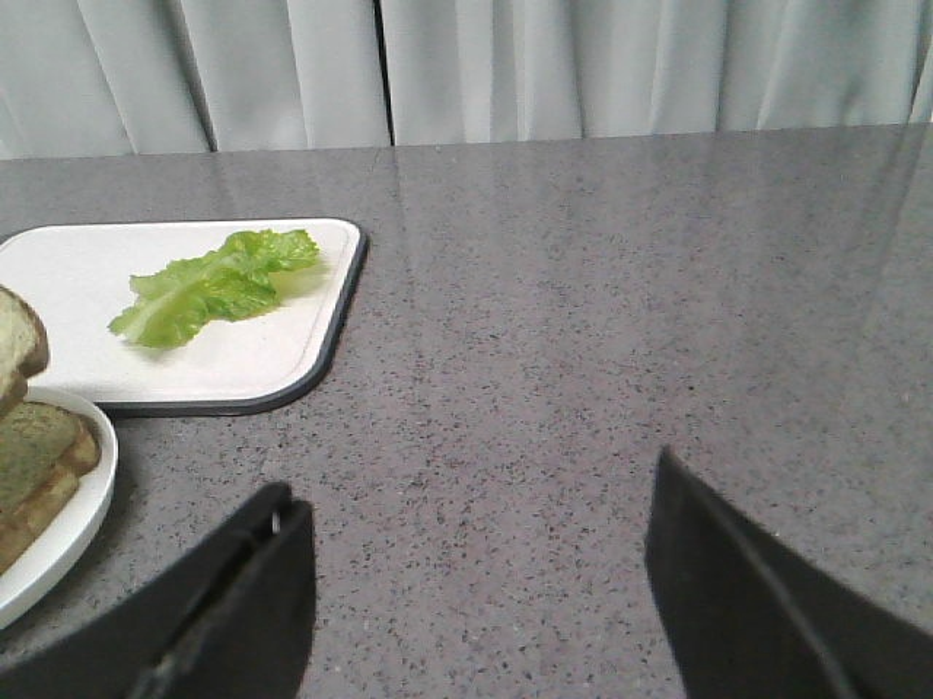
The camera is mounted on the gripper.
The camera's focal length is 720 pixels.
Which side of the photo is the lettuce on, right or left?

left

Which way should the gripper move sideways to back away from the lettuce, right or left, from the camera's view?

right

